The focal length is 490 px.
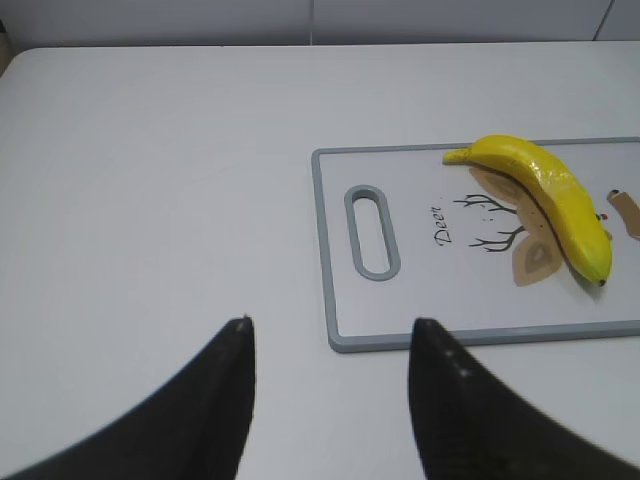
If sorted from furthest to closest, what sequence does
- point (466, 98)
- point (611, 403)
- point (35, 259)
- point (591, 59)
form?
point (591, 59)
point (466, 98)
point (35, 259)
point (611, 403)

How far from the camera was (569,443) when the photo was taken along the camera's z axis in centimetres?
7.0

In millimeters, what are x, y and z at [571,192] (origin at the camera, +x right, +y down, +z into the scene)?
(219, -29, 435)

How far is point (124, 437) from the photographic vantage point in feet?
0.231

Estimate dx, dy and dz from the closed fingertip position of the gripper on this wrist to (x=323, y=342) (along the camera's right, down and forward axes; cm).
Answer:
(-0.2, 5.8, 25.9)

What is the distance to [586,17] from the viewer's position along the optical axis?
0.661m

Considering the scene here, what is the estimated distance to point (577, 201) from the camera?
0.429m

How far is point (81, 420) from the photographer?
340 mm

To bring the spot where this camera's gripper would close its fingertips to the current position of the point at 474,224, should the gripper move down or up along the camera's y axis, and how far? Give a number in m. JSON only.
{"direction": "up", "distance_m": 0.033}

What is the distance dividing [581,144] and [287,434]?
1.389 ft

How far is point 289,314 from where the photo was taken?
1.296ft

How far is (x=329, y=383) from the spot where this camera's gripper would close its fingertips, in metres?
0.252

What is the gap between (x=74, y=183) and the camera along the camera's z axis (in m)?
0.492

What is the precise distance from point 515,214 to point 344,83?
10.62 inches

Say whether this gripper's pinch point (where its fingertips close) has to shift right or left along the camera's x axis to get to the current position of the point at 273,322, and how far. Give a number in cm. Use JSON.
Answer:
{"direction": "left", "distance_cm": 4.1}

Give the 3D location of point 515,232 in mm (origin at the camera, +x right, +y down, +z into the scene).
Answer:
(174, 6, 446)

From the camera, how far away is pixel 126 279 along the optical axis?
1.367ft

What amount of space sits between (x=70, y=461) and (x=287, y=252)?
14.65 inches

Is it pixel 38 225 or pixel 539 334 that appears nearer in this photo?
pixel 539 334

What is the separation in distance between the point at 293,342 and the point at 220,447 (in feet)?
0.945

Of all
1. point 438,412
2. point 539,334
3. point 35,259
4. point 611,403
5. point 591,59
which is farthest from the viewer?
point 591,59

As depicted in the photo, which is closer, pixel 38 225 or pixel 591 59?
pixel 38 225

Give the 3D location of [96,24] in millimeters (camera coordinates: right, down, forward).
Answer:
(-295, -262, 646)

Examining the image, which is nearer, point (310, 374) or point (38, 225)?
point (310, 374)

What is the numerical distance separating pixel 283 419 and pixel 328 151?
27.7 centimetres

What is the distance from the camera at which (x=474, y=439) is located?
0.089 metres

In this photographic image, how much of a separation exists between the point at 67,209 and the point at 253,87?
257 mm
